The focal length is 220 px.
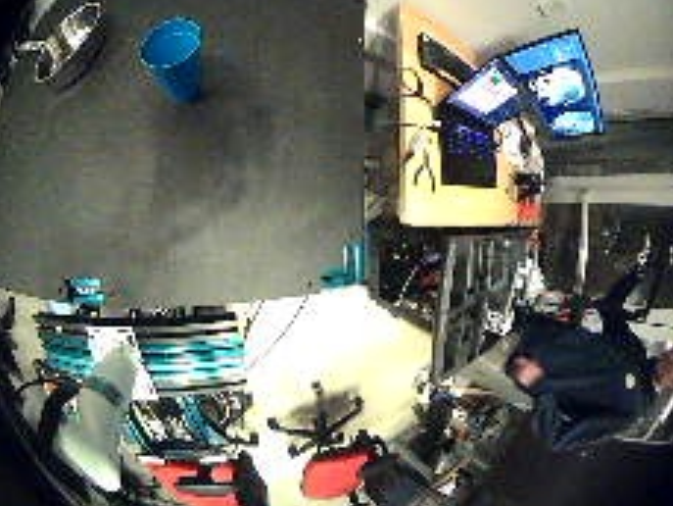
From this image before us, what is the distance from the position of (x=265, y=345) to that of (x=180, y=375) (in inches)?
35.84

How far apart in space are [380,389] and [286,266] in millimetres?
1819

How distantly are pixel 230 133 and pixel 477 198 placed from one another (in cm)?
77.3

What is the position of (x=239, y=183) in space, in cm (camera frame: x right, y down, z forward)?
(-16.9, -11.3, 35.2)

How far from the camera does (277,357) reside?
4.388ft

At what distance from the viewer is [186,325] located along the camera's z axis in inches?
16.68

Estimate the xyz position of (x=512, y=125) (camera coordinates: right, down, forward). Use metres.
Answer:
(0.950, -0.660, 0.834)

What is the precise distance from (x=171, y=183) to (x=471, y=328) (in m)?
0.83

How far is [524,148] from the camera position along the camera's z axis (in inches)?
35.79

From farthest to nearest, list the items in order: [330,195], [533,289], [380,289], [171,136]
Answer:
1. [380,289]
2. [533,289]
3. [330,195]
4. [171,136]

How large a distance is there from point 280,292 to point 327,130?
1.089 ft

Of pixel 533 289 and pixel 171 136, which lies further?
pixel 533 289

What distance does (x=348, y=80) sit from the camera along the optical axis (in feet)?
1.34

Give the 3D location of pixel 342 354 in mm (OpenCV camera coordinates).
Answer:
(33, 729, 1540)

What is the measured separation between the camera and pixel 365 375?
5.423ft

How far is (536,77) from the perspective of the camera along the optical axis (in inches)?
20.53

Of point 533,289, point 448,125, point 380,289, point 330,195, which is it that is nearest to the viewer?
point 330,195

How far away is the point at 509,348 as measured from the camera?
774 mm

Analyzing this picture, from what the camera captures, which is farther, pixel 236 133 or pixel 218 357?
pixel 218 357

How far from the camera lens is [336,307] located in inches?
58.16

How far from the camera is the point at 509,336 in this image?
80.0cm

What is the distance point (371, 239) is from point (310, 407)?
129.6cm

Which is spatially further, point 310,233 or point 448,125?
point 448,125
